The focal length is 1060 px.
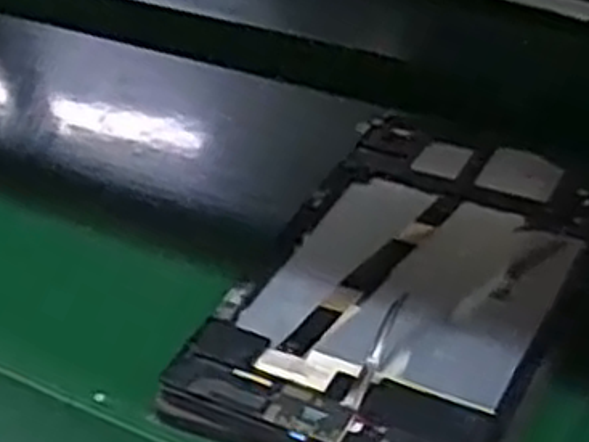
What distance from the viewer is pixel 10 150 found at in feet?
2.98

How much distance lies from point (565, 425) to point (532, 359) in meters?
0.04

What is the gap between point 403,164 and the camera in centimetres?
58.9

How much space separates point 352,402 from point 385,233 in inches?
4.62

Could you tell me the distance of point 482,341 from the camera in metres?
0.49

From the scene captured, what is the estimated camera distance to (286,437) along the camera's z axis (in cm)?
44.8

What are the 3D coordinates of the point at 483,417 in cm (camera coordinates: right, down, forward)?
(7.8, 8.1, 43.7)

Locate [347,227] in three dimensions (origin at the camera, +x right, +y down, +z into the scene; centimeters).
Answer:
(2.8, 0.3, 55.3)

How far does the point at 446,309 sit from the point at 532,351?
0.205 ft

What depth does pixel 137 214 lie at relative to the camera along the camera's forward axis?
36.76 inches

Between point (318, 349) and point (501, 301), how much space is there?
0.10m

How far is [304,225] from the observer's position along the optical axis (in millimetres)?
559

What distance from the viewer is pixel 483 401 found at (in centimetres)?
45.4

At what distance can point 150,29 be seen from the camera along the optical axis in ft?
3.61

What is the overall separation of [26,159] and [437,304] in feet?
1.65

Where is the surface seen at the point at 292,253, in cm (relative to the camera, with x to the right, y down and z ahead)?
(-0.1, 1.7, 54.4)

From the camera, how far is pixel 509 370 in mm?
467
